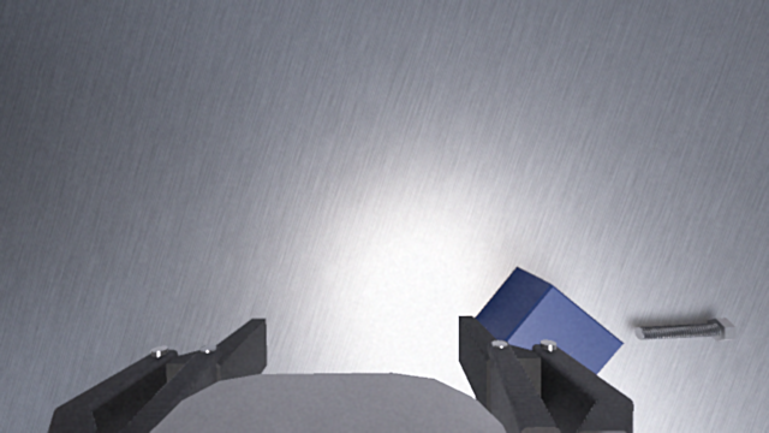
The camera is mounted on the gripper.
What forward advance puts the fingertips level with the cube? Use a full sentence. In the gripper's forward direction, the gap from the tips to the cube measures 27 millimeters.
To center the gripper on the cube, go left or right? Use a full sentence. To bring the tool in line with the cube, nudge it right.
Give me the in-plane correction for aiming the gripper at pixel [381, 239]. Use a full sentence. In the plane normal to the approach direction, the tool must move to align with pixel [381, 239] by 7 millimeters to the right and 35 millimeters up.
Operator question: how far should I jog the arm left/right and up/down to center on pixel [647, 414]? Use a full sentence. To face pixel [647, 414] head-on, the hand should translate 178 millimeters to the right and 78 millimeters down.
How far must you still advance to be level with the bolt? Use a full sentence. Depth-wise, along the approach, the bolt lies in front of the fingers by 68 millimeters.
How far would my fingertips travel in a straight line to get to pixel [322, 117]? Use a full sentence. Distance from the claw tips to pixel [322, 117] is estimated at 134 millimeters.
